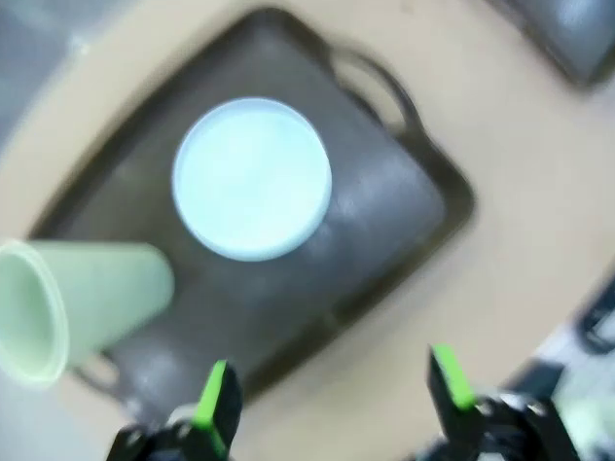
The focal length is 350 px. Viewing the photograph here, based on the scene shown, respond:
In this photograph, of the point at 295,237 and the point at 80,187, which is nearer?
the point at 295,237

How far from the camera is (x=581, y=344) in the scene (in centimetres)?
42.3

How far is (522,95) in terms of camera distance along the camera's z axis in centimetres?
27.4

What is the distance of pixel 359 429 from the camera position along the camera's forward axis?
30.7 cm

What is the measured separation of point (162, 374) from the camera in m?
0.312

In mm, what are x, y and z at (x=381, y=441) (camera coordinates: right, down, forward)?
(75, 213, 307)

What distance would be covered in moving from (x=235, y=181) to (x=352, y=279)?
0.417 feet

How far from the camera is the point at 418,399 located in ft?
0.987

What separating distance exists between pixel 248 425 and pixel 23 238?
329mm

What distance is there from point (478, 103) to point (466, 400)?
0.271 m

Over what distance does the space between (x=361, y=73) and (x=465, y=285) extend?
0.207 meters

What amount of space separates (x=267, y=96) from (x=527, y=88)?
24.7 cm

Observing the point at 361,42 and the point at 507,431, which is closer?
the point at 507,431

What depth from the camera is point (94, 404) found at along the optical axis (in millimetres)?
321

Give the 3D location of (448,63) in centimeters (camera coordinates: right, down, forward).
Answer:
(12.6, -15.3, 27.8)

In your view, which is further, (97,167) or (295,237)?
(97,167)

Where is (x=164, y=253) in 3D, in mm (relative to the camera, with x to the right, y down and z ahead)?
(-130, 20, 304)

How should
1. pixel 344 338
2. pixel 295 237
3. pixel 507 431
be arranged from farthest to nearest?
1. pixel 344 338
2. pixel 295 237
3. pixel 507 431

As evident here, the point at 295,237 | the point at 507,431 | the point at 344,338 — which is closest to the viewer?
the point at 507,431

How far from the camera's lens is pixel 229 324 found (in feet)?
0.997

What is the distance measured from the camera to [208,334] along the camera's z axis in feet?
1.003

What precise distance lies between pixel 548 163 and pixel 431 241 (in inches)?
5.67

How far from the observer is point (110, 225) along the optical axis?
0.306 meters
